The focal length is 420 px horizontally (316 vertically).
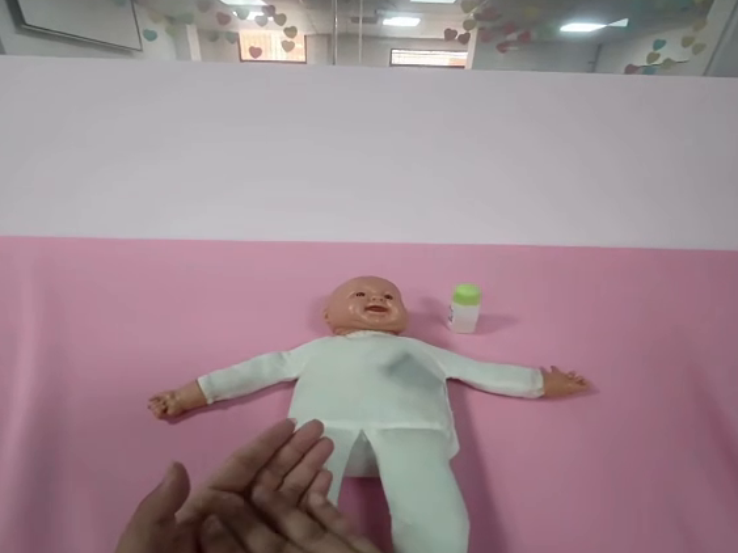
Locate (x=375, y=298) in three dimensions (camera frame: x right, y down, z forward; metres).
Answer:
(0.008, 0.036, 0.544)

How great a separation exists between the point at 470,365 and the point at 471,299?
0.473 feet

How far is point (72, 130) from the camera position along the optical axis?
1691 millimetres

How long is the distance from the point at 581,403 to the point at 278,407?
34.8 cm

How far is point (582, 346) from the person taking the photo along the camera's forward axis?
61.9 centimetres

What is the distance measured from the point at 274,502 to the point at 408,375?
20.9 cm

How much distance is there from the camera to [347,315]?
20.99 inches

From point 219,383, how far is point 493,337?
384 millimetres

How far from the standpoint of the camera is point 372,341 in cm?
51.4

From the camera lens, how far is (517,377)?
0.511m

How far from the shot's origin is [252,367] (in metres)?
0.505

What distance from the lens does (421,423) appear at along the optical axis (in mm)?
410

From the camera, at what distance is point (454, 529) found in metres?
0.328

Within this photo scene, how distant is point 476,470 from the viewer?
16.78 inches

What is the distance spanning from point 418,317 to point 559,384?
0.757 feet

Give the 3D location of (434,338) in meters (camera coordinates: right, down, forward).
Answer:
(0.096, 0.119, 0.631)

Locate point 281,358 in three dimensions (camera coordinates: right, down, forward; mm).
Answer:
(-110, 134, 534)
